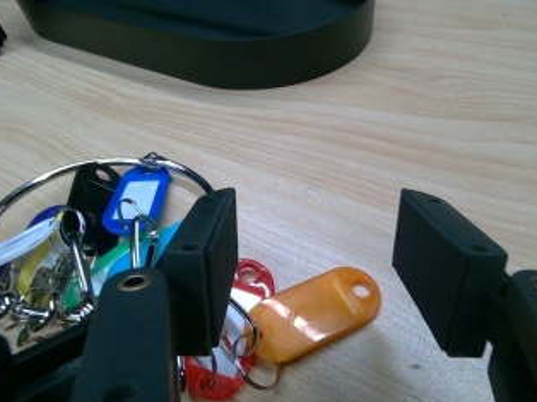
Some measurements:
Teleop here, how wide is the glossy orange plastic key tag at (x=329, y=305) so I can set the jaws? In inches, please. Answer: I'd say 0.8 inches.
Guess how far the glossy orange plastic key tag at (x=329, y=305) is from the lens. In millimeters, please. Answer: About 123 millimeters from the camera.
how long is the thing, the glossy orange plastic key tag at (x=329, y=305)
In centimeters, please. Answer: Estimated 4.3 centimeters.
